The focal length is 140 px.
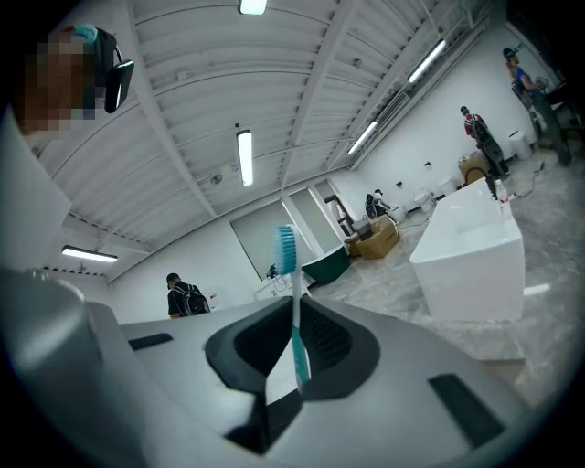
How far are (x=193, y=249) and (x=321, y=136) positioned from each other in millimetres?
3975

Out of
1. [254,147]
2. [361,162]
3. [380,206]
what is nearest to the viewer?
[254,147]

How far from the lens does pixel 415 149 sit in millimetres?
2792

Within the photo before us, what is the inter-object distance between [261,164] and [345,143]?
7.496 ft

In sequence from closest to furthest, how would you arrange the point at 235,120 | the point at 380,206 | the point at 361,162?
1. the point at 235,120
2. the point at 380,206
3. the point at 361,162

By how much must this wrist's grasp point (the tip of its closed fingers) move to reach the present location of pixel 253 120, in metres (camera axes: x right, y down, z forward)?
(-0.612, -1.611, 1.494)

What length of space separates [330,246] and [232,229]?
2.709m

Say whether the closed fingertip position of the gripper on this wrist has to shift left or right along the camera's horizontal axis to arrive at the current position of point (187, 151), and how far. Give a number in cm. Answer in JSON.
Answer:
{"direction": "left", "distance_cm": 145.3}

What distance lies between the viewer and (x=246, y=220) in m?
3.476

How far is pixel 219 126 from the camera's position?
4.577 ft

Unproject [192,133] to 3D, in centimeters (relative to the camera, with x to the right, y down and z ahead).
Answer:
(-128.7, -118.2, 124.1)

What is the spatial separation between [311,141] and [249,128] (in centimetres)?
156.2

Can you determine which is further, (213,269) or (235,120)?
(213,269)

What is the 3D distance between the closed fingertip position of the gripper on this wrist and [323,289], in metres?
3.027

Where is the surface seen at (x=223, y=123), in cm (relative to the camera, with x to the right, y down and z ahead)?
(-95.2, -137.2, 139.1)

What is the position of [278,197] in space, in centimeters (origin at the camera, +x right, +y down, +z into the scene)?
(-54.6, -92.8, 387.1)

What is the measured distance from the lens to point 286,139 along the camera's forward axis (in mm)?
2332

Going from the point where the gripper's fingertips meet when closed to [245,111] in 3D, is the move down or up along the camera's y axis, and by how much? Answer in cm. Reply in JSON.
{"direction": "up", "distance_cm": 159.4}

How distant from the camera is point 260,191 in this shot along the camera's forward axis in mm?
3454

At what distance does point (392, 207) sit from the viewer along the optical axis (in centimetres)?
411.0

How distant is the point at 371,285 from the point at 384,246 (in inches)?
40.24

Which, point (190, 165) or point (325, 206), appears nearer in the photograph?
point (190, 165)

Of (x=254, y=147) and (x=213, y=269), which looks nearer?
(x=254, y=147)

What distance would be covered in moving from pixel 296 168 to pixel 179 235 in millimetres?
3384

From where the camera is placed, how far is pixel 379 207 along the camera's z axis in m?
3.712

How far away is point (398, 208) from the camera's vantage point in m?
3.819

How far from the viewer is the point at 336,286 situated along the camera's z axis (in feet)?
8.400
